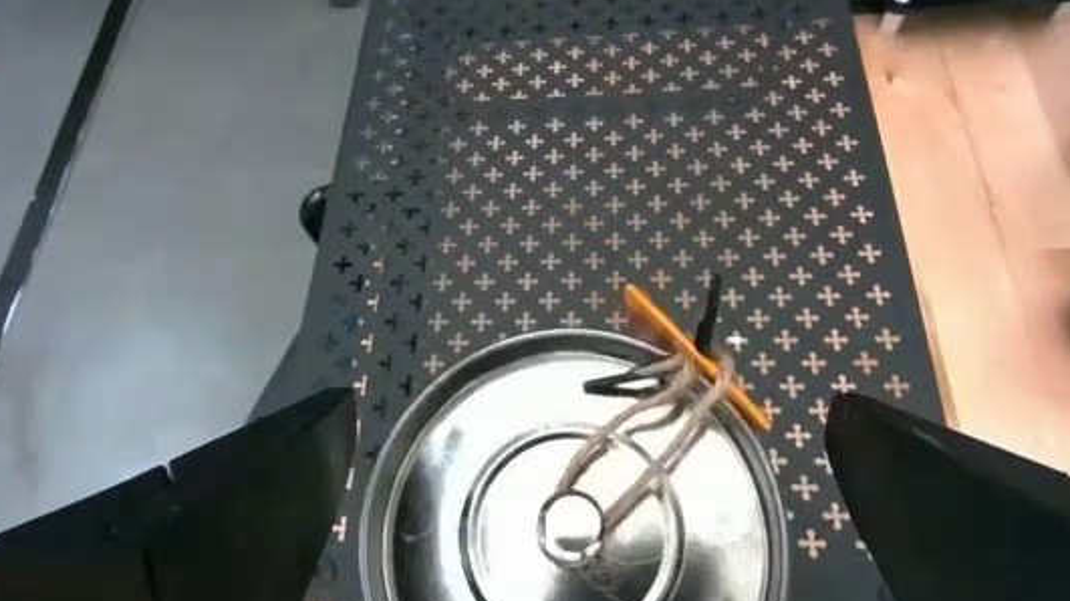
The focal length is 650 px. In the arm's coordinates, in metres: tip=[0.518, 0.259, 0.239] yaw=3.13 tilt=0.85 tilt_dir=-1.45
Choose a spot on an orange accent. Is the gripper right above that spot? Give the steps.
Orange accent: at (645, 309)
Going straight down, the gripper lands at: (622, 571)
Offset right in the picture ≈ 0.021 m
Offset up in the picture ≈ 0.125 m
Picture right, in the arm's axes = (cos(yaw), sin(yaw)) = (cos(3.13), sin(3.13)) = (-1.000, 0.012)
Picture up, in the arm's axes = (-sin(yaw), cos(yaw)) = (-0.012, -1.000)
Move = offset right × picture right + offset up × picture up = 0.021 × (-1.000, 0.012) + 0.125 × (-0.012, -1.000) = (-0.023, -0.125) m
New position = tip + move = (0.518, 0.259) + (-0.023, -0.125) = (0.495, 0.134) m
Distance to move = √((-0.023)² + (-0.125)²) = 0.127 m
Lined up (within 0.02 m)? 0.127 ≥ 0.02, so no
